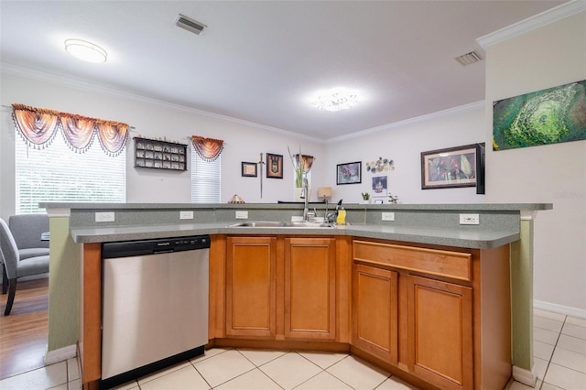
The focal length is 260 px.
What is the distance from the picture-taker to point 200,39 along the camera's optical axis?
108 inches

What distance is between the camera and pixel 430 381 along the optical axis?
142cm

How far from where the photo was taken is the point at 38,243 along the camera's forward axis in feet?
11.2

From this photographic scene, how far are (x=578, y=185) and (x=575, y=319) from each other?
4.01 feet

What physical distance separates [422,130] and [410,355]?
185 inches

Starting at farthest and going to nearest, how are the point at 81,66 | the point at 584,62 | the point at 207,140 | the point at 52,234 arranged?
the point at 207,140 → the point at 81,66 → the point at 584,62 → the point at 52,234

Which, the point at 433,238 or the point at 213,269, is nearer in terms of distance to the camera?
the point at 433,238

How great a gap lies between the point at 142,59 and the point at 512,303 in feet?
13.8

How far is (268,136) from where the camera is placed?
19.5ft

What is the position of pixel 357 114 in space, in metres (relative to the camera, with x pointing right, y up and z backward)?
(1.26, 1.57, -5.04)

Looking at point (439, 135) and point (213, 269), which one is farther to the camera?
point (439, 135)

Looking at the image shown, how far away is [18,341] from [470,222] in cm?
352

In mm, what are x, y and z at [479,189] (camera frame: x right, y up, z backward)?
(2544, 81, -3518)

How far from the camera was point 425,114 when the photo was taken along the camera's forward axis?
5.02m

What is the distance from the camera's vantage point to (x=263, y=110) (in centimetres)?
484

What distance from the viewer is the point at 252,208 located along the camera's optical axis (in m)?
2.51

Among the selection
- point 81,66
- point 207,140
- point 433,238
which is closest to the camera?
point 433,238

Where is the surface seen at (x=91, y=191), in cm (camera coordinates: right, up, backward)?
(-297, 5, -379)

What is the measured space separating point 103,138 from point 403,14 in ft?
13.7

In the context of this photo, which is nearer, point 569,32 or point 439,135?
point 569,32

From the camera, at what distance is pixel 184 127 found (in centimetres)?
470

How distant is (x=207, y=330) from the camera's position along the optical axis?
1.84 m

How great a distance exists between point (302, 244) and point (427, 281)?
0.81 m
